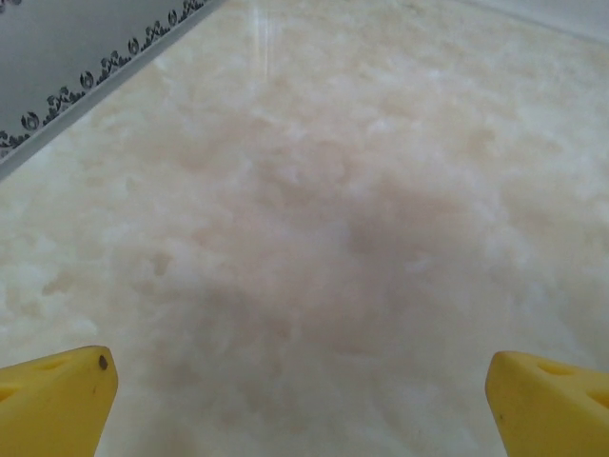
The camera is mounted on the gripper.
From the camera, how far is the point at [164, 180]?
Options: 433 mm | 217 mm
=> 217 mm
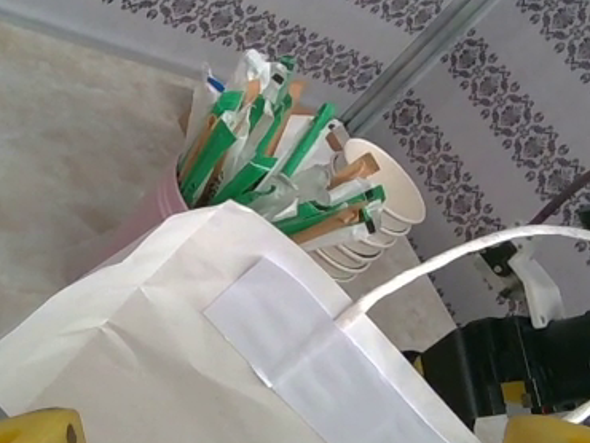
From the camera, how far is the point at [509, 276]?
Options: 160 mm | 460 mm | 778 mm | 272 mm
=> 460 mm
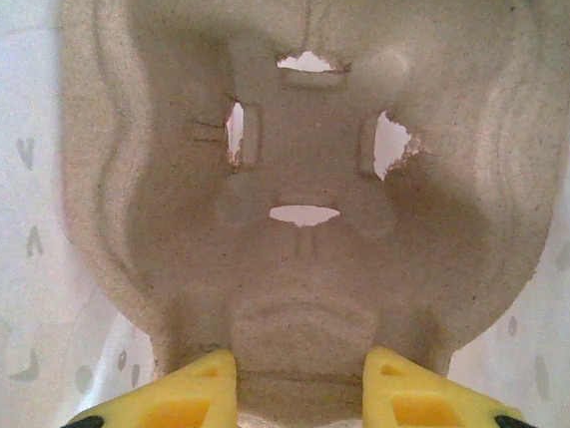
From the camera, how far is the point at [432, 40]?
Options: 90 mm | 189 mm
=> 90 mm
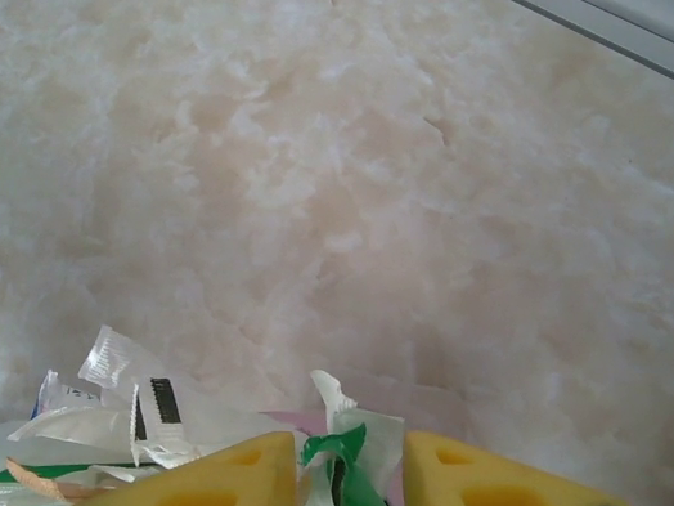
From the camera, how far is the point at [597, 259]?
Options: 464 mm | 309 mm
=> 309 mm
